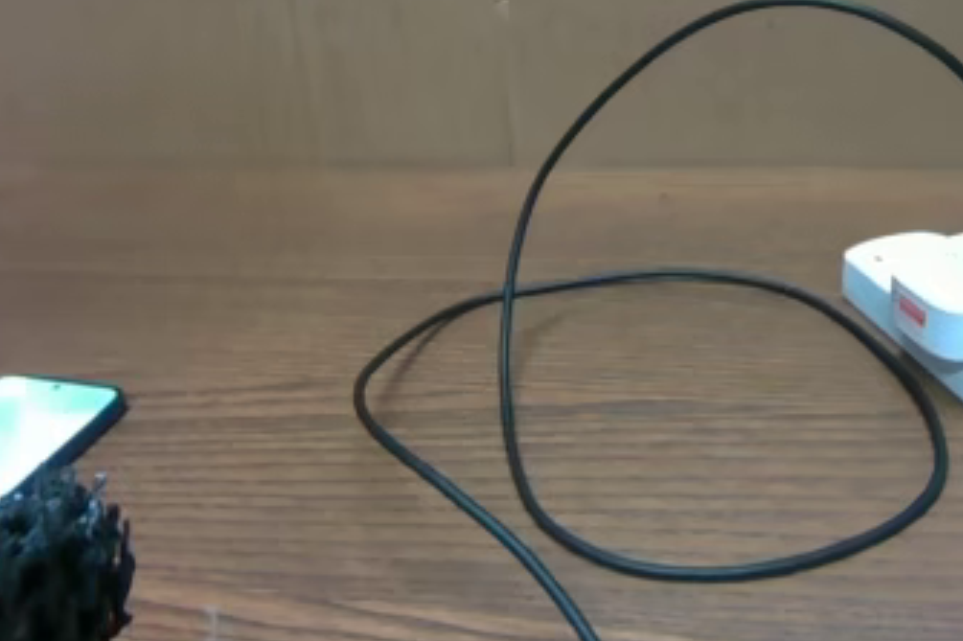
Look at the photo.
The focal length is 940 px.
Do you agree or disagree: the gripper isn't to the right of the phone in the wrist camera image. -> Disagree.
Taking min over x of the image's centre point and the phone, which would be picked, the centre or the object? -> The object.
